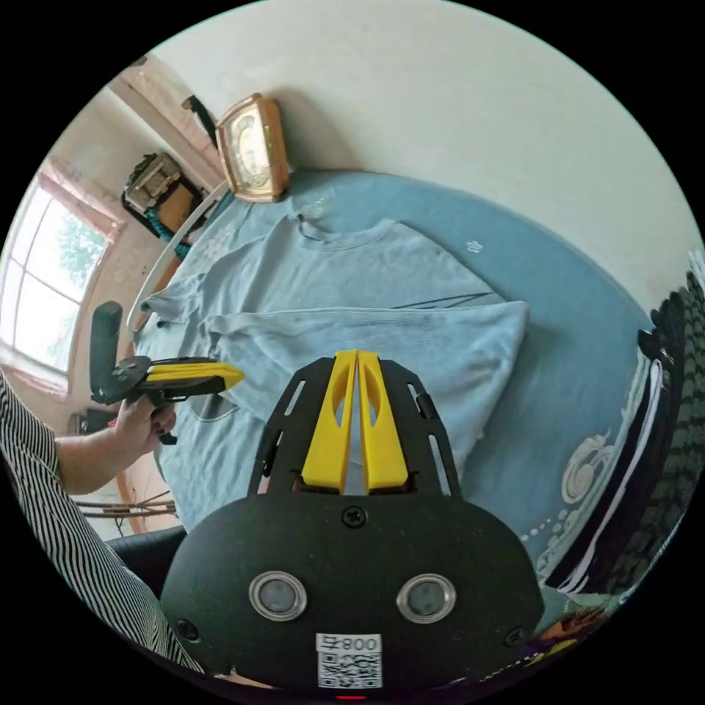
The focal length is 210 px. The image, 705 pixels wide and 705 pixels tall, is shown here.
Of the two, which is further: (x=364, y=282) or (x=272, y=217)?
(x=272, y=217)

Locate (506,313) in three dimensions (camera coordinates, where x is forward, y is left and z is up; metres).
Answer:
(0.263, -0.228, 0.070)

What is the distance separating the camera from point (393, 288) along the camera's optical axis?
35.0cm

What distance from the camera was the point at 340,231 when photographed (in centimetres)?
43.7

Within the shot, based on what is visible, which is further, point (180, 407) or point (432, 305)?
point (180, 407)

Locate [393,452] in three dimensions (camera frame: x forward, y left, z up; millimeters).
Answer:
(67, -13, -33)

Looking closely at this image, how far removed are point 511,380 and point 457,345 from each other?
99 millimetres

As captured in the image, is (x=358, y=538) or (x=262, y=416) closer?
(x=358, y=538)

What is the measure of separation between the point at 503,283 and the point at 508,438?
253 mm

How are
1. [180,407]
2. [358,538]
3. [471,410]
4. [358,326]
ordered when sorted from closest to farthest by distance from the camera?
[358,538] < [471,410] < [358,326] < [180,407]

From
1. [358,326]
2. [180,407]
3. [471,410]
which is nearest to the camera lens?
[471,410]

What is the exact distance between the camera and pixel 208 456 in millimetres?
403

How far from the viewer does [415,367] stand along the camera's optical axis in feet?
0.98

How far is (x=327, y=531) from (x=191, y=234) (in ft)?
9.52

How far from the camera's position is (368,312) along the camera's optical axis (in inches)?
13.72

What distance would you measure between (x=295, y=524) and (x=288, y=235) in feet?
1.97

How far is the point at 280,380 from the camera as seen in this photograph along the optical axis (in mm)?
375

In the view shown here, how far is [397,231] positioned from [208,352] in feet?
1.77

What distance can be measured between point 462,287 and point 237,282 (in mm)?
572

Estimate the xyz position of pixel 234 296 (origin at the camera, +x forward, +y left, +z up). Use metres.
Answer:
(0.504, 0.344, 0.177)

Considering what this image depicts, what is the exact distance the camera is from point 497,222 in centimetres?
31.7

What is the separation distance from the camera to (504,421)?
24.5 centimetres

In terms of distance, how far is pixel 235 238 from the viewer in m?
0.62
